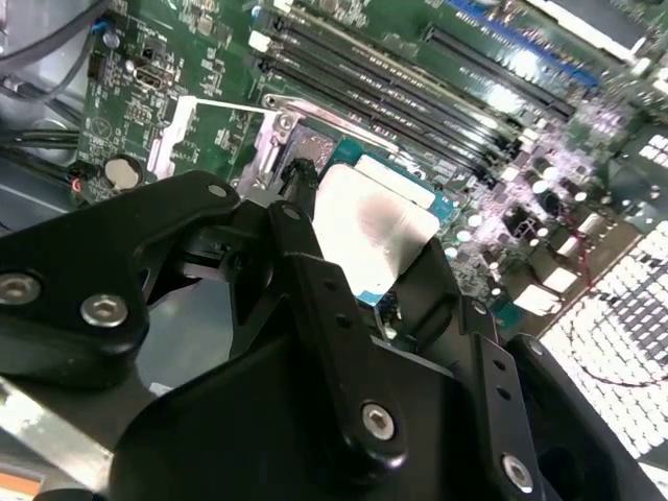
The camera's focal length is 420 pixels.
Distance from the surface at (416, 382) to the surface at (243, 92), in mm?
about 193 mm
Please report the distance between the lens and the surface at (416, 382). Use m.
about 0.087 m
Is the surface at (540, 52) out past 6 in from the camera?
yes
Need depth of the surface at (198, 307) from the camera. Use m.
about 0.256 m
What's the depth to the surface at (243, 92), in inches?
about 9.0 in
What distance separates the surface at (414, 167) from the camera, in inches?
about 9.7 in
